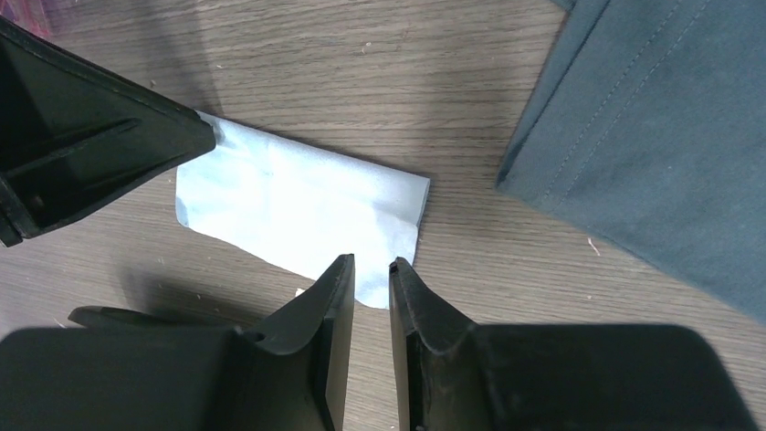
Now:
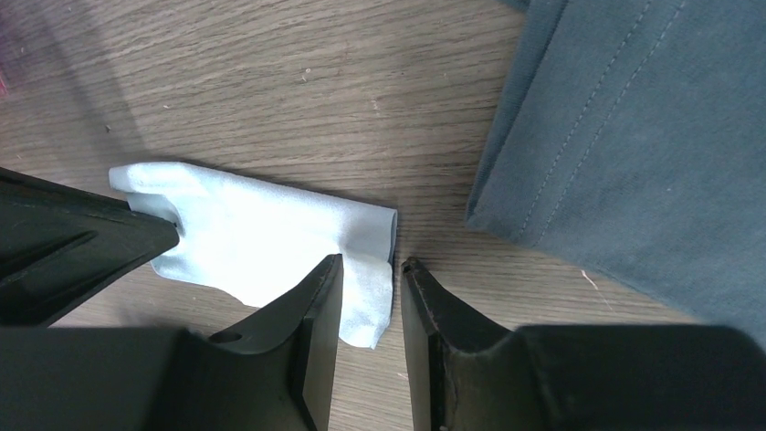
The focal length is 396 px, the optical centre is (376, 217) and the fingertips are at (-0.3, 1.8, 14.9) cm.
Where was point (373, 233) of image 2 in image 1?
[405, 198]
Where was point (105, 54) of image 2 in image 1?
[166, 11]
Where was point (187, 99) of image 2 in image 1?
[243, 60]
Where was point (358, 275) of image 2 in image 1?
[385, 238]
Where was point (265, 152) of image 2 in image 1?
[312, 116]
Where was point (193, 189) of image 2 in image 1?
[236, 150]
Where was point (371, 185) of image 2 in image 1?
[409, 153]
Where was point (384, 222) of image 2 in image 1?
[417, 189]
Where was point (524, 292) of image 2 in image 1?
[535, 257]
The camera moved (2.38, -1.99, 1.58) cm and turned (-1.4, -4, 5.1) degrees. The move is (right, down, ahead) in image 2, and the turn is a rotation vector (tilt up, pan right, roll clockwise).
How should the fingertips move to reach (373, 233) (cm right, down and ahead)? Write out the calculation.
In image 1: (405, 198)
Lens distortion: small
With the camera's turn undone = (405, 198) rotated by (1.4, 4, -5.1) degrees = (431, 184)
Parallax in x = 431 - 373 = 58 px
Pixels from centre = 431 - 376 = 55 px
Depth = (focal length * move right - pixels from centre * move ahead) / parallax = (396 * 2.38 - 55 * 1.58) / 58 = (942.48 - 86.9) / 58 = 855.58 / 58 = 14.8 cm
Right of the camera = (x - centre x) * depth / focal length = (373 - 376) * 14.8 / 396 = -0.1 cm
Down from the camera = (y - centre y) * depth / focal length = (233 - 217) * 14.8 / 396 = 0.6 cm
From the fingertips = (right, down, depth) - fingertips = (-0.1, 0.6, 14.8) - (-0.3, 1.8, 14.9) = (0.2, -1.2, -0.1) cm
Is that point where the fingertips would close? maybe
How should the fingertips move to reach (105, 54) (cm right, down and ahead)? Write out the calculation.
In image 1: (166, 11)
Lens distortion: small
With the camera's turn undone = (166, 11) rotated by (1.4, 4, -5.1) degrees = (181, 24)
Parallax in x = 181 - 105 = 76 px
Pixels from centre = 181 - 376 = -195 px
Depth = (focal length * move right - pixels from centre * move ahead) / parallax = (396 * 2.38 - (-195) * 1.58) / 76 = (942.48 - (-308.1)) / 76 = 1250.58 / 76 = 16.5 cm
Right of the camera ~ -11.5 cm
Down from the camera ~ -6.9 cm
From the fingertips = (right, down, depth) - fingertips = (-11.5, -6.9, 16.5) - (-0.3, 1.8, 14.9) = (-11.2, -8.7, 1.6) cm
Is that point where the fingertips would close? no
